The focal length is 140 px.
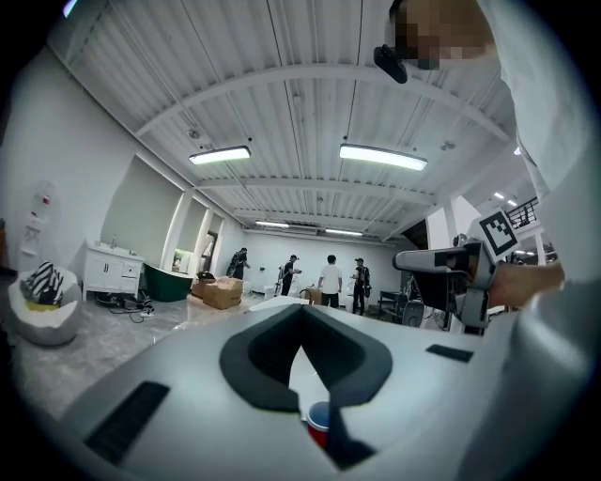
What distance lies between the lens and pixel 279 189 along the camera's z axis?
319.0 cm

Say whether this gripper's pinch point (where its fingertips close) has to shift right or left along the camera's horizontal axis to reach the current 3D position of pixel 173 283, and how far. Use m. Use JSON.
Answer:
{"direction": "left", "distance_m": 2.498}

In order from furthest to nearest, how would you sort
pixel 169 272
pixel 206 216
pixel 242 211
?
pixel 242 211 → pixel 206 216 → pixel 169 272

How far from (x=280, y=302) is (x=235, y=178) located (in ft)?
8.99

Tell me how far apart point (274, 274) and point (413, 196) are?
446.6 cm

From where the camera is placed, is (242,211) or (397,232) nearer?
(397,232)

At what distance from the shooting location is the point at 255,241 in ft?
16.20

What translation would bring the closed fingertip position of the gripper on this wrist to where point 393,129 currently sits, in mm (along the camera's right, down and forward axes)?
(1173, -1422, 1215)

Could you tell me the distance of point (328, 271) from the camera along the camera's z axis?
315.7cm

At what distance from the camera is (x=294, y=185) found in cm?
268.4

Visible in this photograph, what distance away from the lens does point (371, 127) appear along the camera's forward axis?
4.589ft

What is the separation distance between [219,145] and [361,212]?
358.0 centimetres

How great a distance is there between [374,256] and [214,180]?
5.12 meters

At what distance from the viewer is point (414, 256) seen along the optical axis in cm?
16.1

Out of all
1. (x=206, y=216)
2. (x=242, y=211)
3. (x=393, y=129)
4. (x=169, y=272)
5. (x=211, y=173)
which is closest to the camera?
(x=393, y=129)

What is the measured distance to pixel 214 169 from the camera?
2633 mm

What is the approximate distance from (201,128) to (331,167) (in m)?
2.22

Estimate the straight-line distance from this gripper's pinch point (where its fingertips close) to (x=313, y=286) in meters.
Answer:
4.63

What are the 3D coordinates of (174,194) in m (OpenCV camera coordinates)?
(-2.947, -1.009, 2.606)

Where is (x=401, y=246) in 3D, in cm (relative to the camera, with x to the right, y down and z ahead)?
(351.9, 30.5, 430.2)

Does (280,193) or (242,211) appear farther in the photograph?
(242,211)

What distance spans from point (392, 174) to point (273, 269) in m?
4.27

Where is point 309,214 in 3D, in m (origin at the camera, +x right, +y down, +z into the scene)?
(0.291, -0.714, 4.299)

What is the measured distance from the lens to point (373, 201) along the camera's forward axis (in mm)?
3024

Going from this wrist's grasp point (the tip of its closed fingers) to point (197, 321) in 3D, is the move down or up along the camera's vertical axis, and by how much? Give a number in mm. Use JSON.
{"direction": "down", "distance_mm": 1333}

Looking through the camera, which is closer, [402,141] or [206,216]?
[402,141]

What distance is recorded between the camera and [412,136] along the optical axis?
1.32 metres
